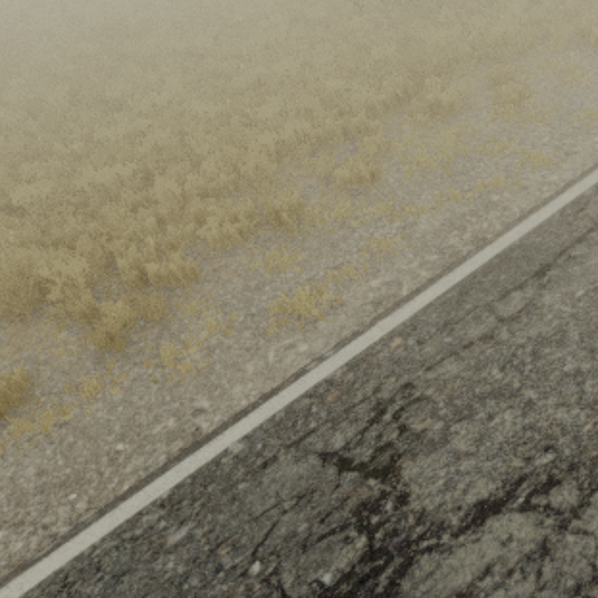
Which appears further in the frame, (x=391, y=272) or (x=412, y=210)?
(x=412, y=210)

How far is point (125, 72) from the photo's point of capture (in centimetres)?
1189

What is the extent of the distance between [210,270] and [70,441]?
2.33 m

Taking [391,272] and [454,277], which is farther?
[391,272]

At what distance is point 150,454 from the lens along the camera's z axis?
18.0ft

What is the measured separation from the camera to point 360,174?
7724mm

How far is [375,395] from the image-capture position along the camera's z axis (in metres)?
5.15

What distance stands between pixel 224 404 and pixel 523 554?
9.25 feet

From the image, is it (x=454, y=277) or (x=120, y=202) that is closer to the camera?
(x=454, y=277)

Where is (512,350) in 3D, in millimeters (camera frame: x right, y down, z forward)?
(1817, 421, 5089)

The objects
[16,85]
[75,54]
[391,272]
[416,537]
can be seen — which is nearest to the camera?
[416,537]

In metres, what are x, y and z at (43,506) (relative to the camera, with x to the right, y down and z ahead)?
(-2.02, 1.63, 5.43)

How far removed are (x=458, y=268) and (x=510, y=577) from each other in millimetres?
3029

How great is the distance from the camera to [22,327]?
287 inches

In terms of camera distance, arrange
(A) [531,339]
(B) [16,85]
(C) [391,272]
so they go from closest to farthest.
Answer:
(A) [531,339]
(C) [391,272]
(B) [16,85]

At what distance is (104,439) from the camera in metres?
5.80

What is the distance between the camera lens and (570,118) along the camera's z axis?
26.0 feet

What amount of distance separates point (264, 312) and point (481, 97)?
16.7 feet

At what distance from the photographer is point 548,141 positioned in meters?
7.63

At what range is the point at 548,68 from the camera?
909cm

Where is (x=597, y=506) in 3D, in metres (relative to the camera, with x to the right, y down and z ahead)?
(1.95, 1.33, 3.97)

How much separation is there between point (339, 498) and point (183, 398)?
198 cm

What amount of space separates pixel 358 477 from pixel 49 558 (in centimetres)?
232
